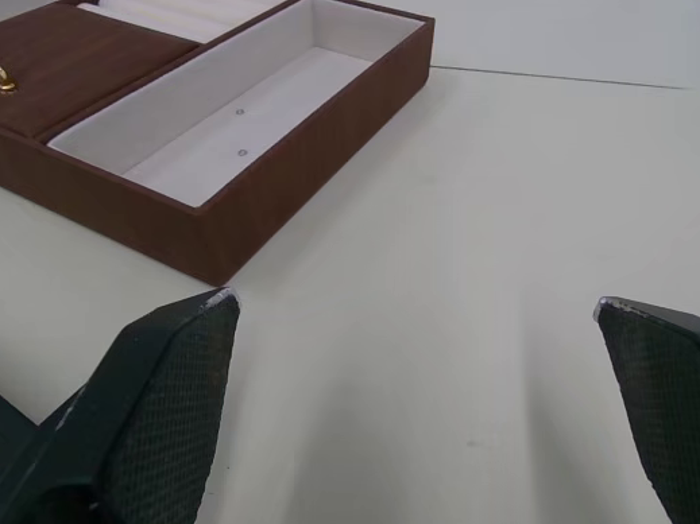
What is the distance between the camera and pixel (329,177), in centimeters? 18.9 centimeters.
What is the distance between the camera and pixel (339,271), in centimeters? 16.1 centimeters.
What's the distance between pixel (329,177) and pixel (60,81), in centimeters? 10.0 centimeters.
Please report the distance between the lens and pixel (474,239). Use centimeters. 17.2 centimeters.
